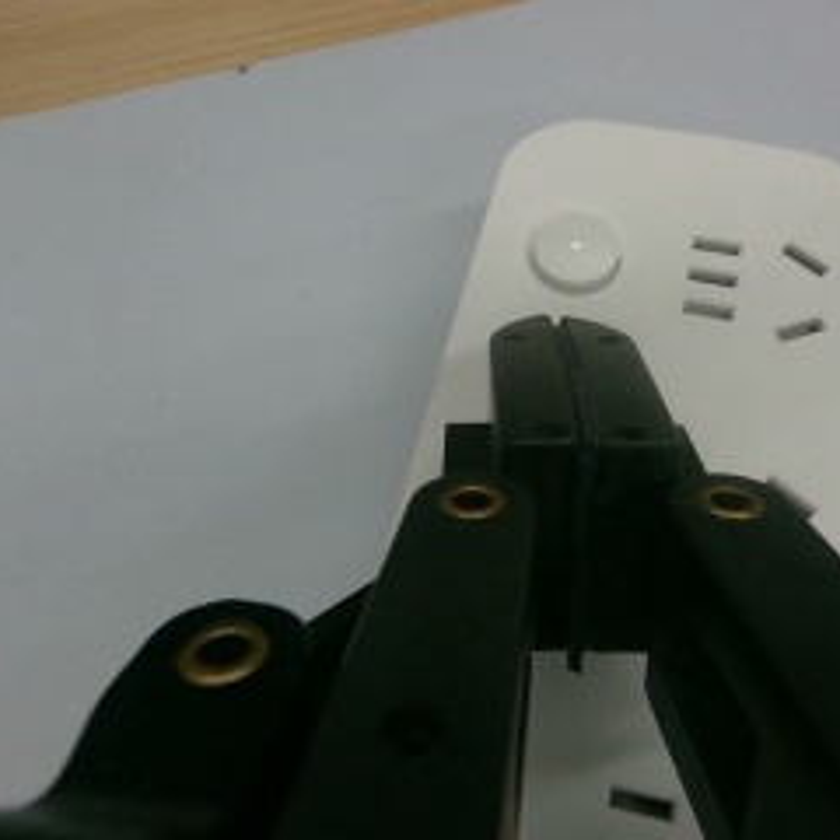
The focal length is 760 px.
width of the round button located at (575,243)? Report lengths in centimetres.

1.4 centimeters

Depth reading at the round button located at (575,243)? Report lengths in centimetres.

12.4 centimeters

